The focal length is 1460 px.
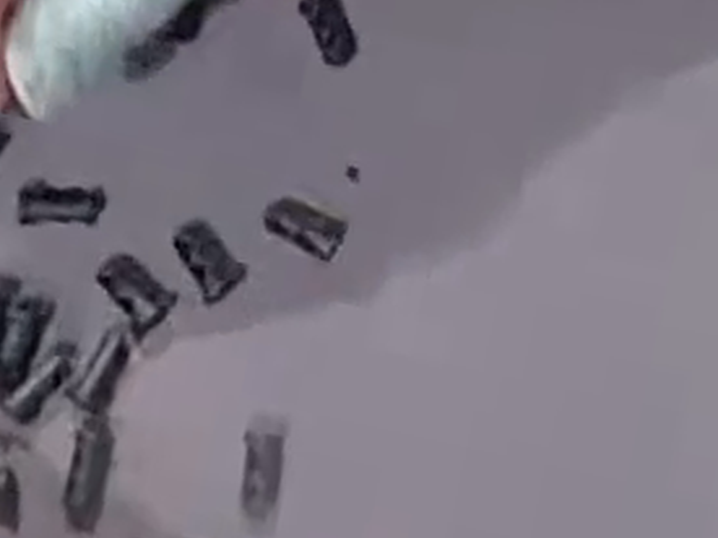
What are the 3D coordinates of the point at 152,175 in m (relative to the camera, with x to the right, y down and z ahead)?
(-0.044, -0.020, 0.311)

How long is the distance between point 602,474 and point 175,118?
0.116 m

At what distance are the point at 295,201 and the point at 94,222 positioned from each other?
0.043 m

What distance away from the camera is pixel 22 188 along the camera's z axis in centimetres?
30.6

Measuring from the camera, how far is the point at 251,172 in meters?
0.315

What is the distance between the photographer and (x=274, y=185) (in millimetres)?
315

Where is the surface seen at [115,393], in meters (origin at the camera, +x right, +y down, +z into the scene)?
(-0.050, 0.026, 0.298)

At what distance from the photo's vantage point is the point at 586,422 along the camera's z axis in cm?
31.0

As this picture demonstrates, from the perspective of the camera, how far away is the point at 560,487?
1.008 feet

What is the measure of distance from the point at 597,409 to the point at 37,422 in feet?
0.378

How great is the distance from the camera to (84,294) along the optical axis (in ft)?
0.994

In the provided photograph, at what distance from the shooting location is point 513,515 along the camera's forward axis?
306 mm

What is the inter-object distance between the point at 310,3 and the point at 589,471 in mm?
116

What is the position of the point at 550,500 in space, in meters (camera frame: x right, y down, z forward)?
(0.039, 0.048, 0.307)

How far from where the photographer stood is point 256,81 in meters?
0.322

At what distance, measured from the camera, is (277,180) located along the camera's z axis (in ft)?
1.037

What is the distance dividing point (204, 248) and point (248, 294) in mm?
14
